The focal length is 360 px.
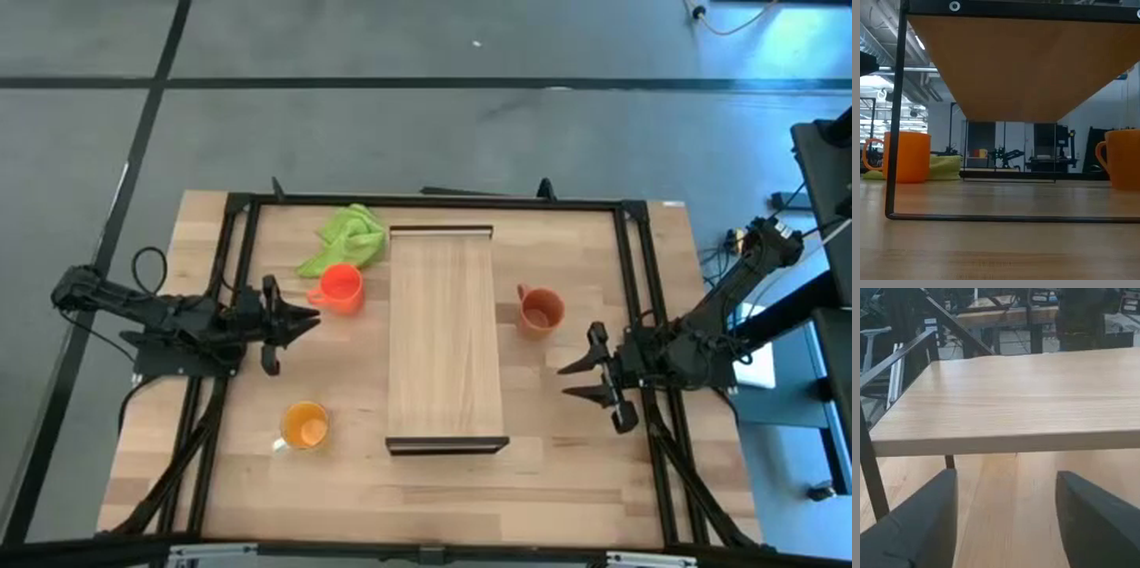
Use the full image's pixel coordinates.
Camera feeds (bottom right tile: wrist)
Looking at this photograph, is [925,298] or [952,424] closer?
[952,424]

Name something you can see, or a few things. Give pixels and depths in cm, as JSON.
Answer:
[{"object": "shelf", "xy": [1124, 397], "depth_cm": 25.3}]

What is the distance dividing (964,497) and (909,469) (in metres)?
0.110

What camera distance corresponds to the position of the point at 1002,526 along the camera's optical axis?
1.183 ft

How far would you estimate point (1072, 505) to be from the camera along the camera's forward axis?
0.308ft

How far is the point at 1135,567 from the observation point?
67mm

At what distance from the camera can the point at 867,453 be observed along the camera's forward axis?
191mm

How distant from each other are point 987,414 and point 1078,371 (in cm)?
11.2

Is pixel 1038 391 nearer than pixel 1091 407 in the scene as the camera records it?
No

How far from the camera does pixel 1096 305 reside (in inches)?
20.74

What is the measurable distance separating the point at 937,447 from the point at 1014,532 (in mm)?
174

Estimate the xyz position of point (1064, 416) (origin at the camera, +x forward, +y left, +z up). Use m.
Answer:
(0.230, -0.040, 0.007)

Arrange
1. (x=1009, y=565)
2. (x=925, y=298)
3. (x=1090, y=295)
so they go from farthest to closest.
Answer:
1. (x=925, y=298)
2. (x=1090, y=295)
3. (x=1009, y=565)

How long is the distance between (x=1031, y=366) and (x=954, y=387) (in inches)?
3.44

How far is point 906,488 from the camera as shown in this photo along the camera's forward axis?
436mm

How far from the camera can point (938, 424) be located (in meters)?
0.232

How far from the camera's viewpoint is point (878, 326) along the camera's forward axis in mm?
798

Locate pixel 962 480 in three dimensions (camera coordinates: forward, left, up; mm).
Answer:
(444, 47, -65)
